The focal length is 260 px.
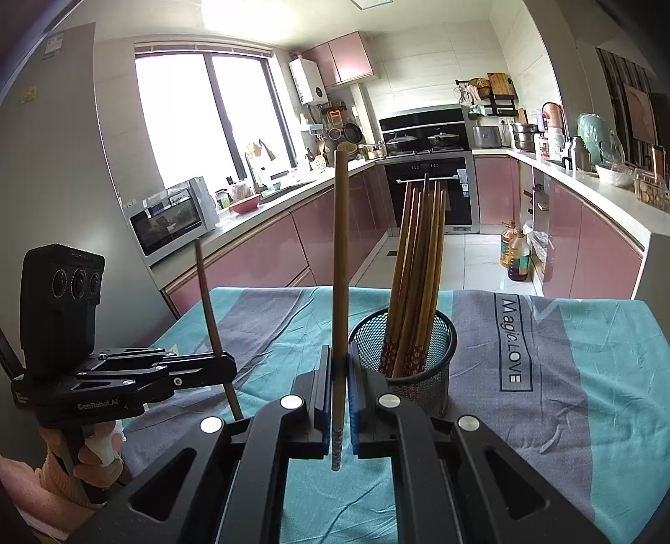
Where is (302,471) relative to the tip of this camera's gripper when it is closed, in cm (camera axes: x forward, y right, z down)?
(6.7, -3.3, 13.4)

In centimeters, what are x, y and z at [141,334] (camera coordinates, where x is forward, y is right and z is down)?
(52.4, -51.0, 11.7)

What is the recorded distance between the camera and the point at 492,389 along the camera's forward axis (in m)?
0.212

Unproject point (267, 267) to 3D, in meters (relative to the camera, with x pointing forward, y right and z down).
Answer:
(1.049, -0.287, -0.094)

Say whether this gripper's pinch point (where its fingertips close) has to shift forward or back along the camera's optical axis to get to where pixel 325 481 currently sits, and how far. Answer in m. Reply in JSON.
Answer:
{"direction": "forward", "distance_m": 0.054}

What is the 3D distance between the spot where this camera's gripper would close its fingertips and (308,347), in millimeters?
230

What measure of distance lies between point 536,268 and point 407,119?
1.827 metres

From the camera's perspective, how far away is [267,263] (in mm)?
1048

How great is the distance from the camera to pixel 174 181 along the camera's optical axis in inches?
47.12

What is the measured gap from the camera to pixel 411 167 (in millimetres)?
2005

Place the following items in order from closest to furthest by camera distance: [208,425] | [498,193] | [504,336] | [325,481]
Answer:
[208,425] < [325,481] < [504,336] < [498,193]

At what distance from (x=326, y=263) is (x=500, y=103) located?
7.613 ft

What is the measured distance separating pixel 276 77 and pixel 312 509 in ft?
8.978

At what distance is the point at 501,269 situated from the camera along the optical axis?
1548 millimetres

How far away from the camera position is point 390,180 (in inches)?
84.63

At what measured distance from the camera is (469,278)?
1574 mm

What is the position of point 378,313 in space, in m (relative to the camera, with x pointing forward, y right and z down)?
(0.227, 0.037, 0.021)

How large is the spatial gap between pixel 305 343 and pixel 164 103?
5.660 feet

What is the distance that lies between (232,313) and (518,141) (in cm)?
209.4

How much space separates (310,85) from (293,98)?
231mm

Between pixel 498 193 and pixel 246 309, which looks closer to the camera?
pixel 246 309

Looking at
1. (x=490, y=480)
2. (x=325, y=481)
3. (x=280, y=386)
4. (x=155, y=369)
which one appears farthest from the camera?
(x=280, y=386)

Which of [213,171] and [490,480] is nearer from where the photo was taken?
[490,480]

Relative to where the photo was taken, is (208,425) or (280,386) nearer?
(208,425)

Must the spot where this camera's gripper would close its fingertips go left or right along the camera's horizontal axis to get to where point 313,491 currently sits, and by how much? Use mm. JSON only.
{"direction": "left", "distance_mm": 21}

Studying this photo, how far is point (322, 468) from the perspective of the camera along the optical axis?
0.195 metres

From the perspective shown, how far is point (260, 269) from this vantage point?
3.320ft
